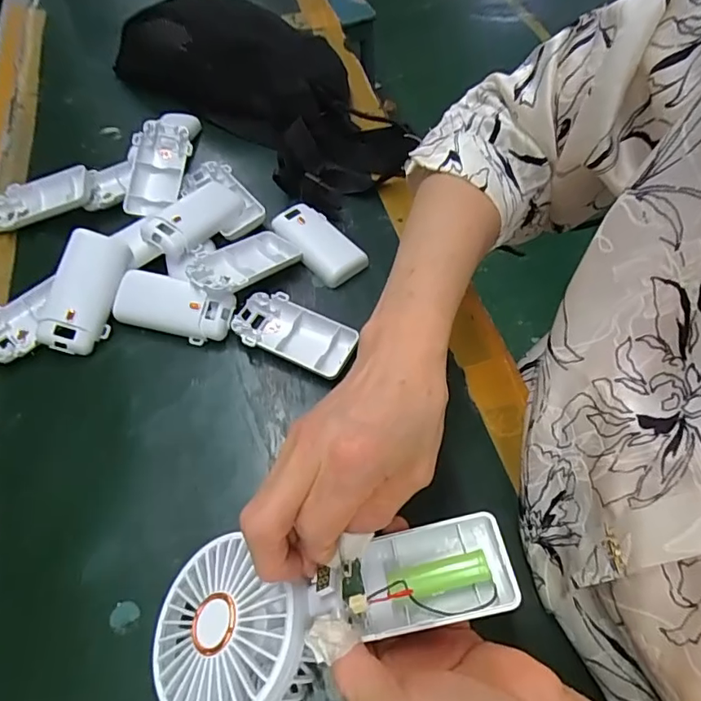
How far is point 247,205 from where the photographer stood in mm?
472

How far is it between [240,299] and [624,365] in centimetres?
28.4

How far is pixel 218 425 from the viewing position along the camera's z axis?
0.357m

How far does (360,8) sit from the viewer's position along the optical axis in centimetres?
156.0

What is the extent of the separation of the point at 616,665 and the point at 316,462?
18.9 centimetres

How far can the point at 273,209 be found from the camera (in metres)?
0.459

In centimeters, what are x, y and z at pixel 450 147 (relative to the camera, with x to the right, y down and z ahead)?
(6.3, -12.7, 31.6)

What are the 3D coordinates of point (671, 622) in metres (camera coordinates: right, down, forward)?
(0.129, 0.109, 0.201)

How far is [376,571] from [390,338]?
0.117 metres

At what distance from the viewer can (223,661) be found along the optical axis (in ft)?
0.764

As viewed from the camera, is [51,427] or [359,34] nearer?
[51,427]

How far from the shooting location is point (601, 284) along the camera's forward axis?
24.4cm

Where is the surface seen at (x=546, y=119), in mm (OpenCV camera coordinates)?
(114, -135, 294)

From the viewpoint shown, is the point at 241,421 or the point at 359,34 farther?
the point at 359,34

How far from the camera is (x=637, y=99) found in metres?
0.250

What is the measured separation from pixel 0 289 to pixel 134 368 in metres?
0.159

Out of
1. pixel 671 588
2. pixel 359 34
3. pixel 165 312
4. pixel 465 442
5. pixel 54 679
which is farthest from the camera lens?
pixel 359 34

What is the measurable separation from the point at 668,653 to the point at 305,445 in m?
0.168

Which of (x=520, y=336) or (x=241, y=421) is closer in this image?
(x=241, y=421)

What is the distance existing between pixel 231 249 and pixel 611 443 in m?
0.319

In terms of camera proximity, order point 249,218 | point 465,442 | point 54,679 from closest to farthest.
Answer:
point 54,679 < point 465,442 < point 249,218

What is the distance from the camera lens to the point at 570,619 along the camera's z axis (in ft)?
0.889

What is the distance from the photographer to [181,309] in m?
0.394
